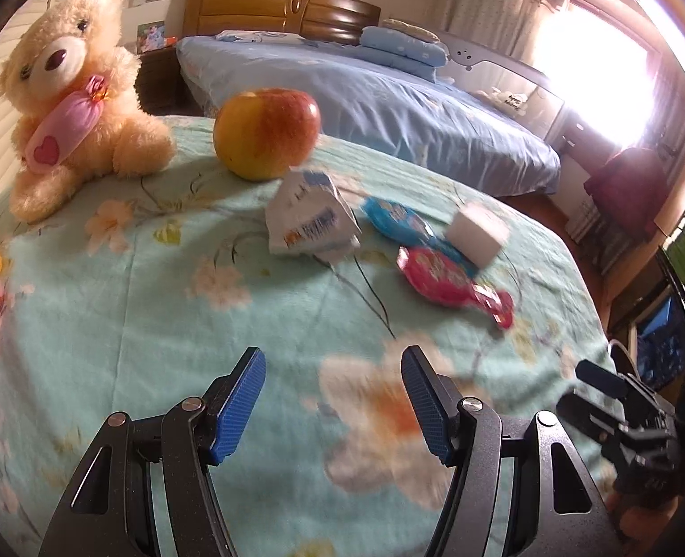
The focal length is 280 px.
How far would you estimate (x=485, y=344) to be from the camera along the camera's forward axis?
0.168 m

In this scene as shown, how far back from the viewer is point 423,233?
0.672 ft

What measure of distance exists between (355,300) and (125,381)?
0.139 m

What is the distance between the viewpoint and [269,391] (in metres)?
0.120

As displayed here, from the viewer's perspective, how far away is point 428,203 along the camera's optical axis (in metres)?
0.261

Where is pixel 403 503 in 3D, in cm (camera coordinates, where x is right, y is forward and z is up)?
(3.1, 9.6, -10.7)

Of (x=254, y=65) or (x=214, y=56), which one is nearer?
(x=254, y=65)

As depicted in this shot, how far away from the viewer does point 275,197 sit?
16.2 centimetres

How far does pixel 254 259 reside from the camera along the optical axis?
16.5cm

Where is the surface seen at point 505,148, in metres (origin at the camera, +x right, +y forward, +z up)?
(0.480, 0.637, 0.379)

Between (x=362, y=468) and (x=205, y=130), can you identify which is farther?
(x=205, y=130)

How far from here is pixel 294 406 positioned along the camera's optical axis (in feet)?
0.387

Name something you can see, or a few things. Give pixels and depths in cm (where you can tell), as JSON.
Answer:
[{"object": "teal flowered bedspread", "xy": [121, 309], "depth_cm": 11.8}, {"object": "pink wrapper", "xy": [451, 282], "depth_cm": 17.7}, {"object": "apple", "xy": [266, 132], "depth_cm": 17.5}, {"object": "teddy bear", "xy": [72, 99]}, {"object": "blue wrapper", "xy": [398, 219], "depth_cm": 20.3}, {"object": "crumpled white carton", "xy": [309, 220], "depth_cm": 15.9}]

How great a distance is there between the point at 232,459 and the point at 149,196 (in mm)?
201

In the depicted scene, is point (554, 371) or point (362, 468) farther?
point (554, 371)

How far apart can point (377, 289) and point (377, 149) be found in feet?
0.904

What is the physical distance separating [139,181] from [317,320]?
0.203 metres

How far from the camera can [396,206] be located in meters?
0.214
